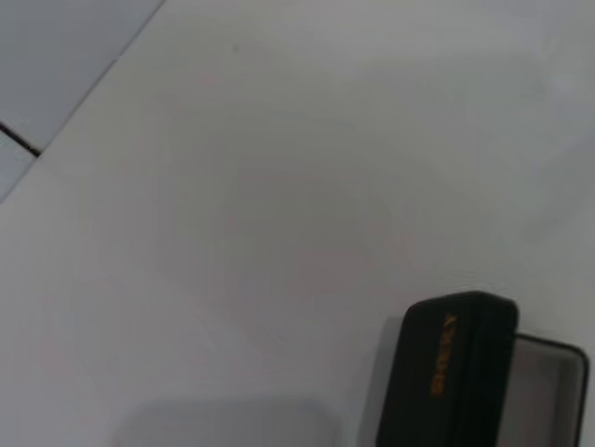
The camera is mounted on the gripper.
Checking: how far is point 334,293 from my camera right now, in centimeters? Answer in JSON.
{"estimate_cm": 29.8}

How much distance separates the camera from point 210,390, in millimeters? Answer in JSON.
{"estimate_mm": 294}

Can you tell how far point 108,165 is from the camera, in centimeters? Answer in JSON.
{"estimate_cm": 34.5}

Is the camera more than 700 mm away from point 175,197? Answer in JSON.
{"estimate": false}

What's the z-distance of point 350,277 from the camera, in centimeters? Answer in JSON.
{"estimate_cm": 30.0}

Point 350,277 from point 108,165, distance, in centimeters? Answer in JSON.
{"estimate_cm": 16.3}

